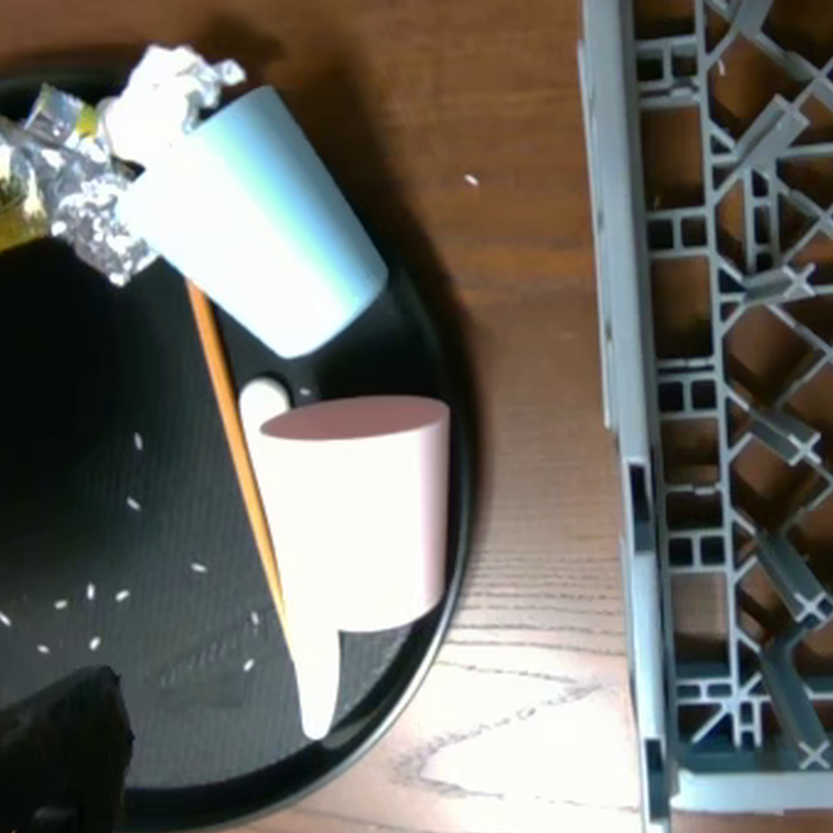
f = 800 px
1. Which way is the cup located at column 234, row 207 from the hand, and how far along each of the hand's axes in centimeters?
10.8 cm to the left, 2.8 cm up, 22.1 cm forward
